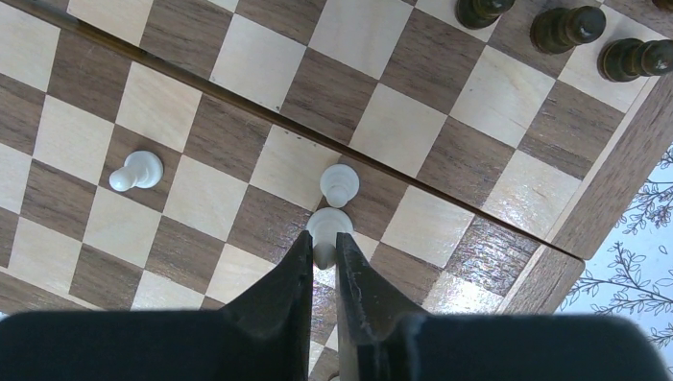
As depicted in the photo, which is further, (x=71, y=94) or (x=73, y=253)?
(x=73, y=253)

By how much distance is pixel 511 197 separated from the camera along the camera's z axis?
0.565ft

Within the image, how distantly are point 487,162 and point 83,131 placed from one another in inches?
6.66

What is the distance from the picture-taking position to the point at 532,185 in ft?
0.56

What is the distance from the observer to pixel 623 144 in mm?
165

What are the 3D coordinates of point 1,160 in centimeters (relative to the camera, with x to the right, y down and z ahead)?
(-14.8, -1.3, 17.8)

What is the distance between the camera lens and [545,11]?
0.15 metres

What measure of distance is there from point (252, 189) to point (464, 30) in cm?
10.5

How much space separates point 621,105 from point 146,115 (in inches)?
7.45

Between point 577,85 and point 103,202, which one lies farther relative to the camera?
point 103,202

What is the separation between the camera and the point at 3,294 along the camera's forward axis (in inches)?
7.79

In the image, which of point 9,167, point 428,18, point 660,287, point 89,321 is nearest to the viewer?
point 89,321

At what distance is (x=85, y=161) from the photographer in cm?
17.7

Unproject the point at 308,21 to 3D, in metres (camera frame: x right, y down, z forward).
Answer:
(-0.011, -0.064, 0.157)

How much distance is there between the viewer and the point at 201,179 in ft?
0.58

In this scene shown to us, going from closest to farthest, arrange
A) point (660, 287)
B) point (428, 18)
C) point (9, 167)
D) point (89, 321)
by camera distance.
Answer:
point (89, 321) < point (428, 18) < point (9, 167) < point (660, 287)

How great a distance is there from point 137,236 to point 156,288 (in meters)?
0.03

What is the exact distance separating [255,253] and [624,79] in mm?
160

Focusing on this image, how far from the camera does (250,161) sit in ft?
0.57

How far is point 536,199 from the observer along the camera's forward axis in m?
0.17

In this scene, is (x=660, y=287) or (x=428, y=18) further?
(x=660, y=287)

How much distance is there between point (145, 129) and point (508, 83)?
0.483ft

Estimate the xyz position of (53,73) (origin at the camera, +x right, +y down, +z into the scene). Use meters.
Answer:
(-0.116, -0.048, 0.166)
